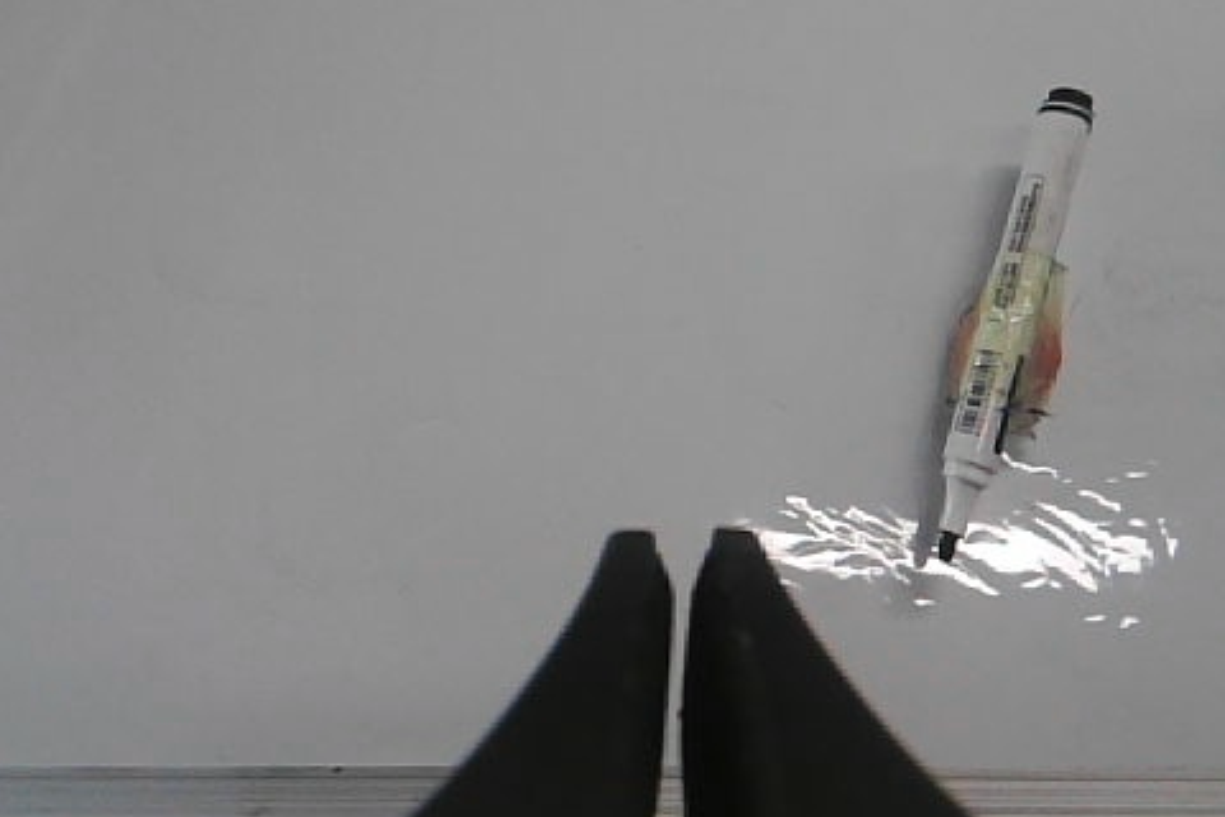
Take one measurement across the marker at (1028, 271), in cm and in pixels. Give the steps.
Actual size ~ 12.3 cm
Edge pixels: (967, 519), (1074, 90)
Size in pixels = sqrt((1074 - 967)**2 + (519 - 90)**2) = 442 px
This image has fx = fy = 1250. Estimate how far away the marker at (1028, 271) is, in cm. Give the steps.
Depth = focal length * actual size / size in pixels = 1250 * 12.3 / 442 = 34.8 cm
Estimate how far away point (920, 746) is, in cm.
33.7
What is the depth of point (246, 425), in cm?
35.5
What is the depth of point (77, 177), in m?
0.38
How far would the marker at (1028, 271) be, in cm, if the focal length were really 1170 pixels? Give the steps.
Depth = focal length * actual size / size in pixels = 1170 * 12.3 / 442 = 32.6 cm
